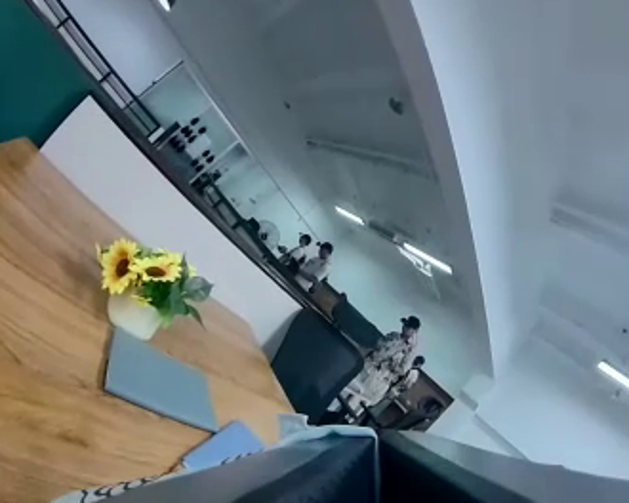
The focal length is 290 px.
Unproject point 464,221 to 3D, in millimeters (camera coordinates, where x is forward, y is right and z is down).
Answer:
(1862, 1046, -233)

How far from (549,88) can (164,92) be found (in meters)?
5.867

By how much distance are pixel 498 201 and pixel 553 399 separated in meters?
3.576

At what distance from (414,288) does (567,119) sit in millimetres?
3915

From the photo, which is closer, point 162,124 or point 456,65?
point 456,65

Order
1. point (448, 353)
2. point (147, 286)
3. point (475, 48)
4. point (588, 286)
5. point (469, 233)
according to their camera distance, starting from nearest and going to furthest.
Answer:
point (147, 286)
point (475, 48)
point (469, 233)
point (588, 286)
point (448, 353)

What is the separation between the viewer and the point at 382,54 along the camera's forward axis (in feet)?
8.888

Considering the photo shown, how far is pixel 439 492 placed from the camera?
58mm

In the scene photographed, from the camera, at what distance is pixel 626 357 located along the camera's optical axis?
7.233ft

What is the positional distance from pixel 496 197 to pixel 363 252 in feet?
12.938

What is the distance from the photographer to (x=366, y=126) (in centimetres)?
392.6

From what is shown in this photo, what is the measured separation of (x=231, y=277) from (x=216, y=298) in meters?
0.102

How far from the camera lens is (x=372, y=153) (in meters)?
4.251

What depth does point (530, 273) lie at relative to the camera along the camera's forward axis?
8.848 ft

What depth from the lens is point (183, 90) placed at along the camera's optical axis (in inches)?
201.37

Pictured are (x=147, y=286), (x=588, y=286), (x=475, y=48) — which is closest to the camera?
(x=147, y=286)

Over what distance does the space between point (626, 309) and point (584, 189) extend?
1614 mm

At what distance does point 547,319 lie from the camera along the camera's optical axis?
3273mm

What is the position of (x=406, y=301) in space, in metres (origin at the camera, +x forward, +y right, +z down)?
(5.030, 1.683, 0.921)

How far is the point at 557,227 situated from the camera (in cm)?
236.8

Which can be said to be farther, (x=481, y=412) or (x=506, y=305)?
(x=481, y=412)

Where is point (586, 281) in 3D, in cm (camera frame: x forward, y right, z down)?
(237.4, 307.2, 25.7)
